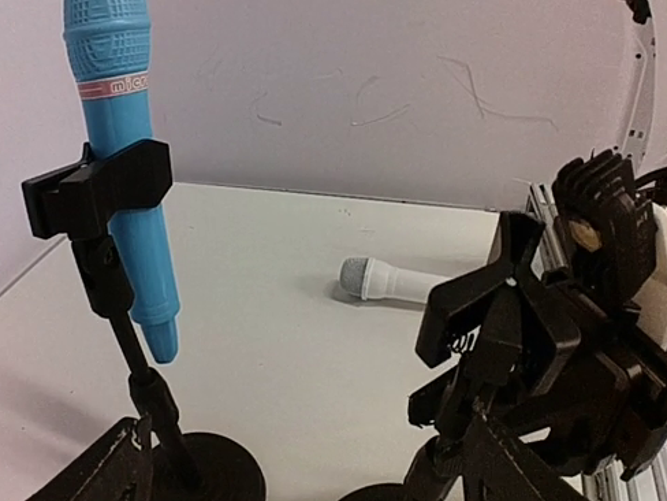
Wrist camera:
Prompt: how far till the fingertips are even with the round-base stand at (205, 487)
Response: ~127 mm

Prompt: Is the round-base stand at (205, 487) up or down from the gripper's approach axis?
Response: down

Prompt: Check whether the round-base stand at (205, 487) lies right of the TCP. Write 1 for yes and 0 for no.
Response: 0

